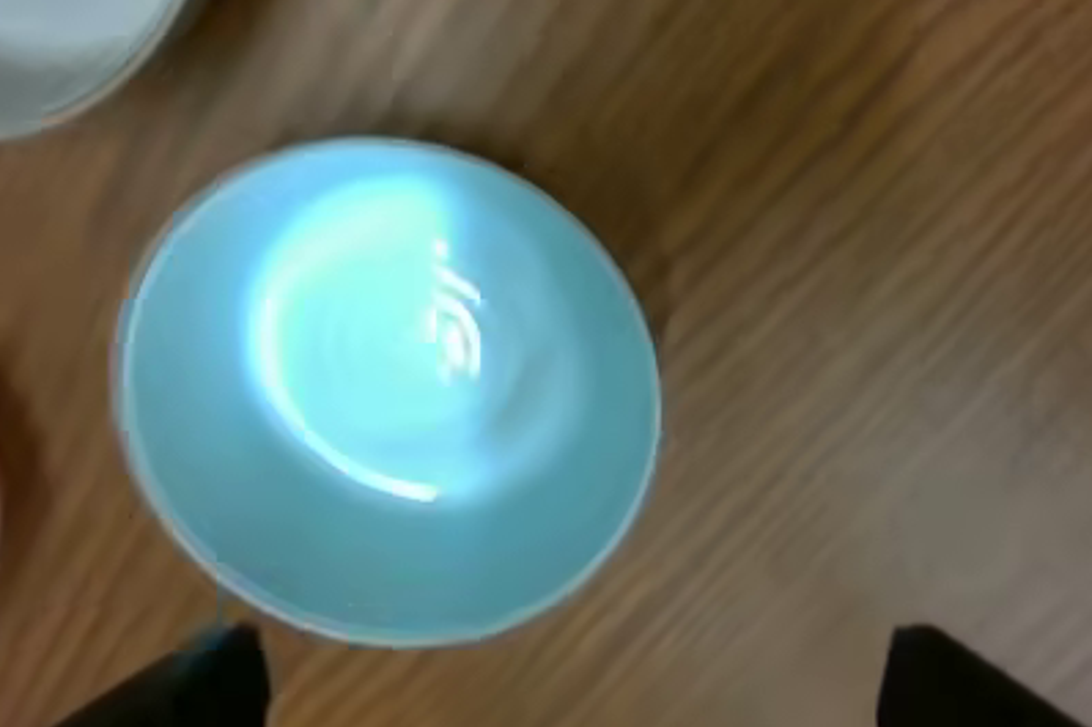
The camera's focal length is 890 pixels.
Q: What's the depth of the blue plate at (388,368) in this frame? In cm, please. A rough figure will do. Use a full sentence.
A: The blue plate at (388,368) sits 25cm from the camera.
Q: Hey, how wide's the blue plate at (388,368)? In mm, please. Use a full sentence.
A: For the blue plate at (388,368), the width is 131mm.
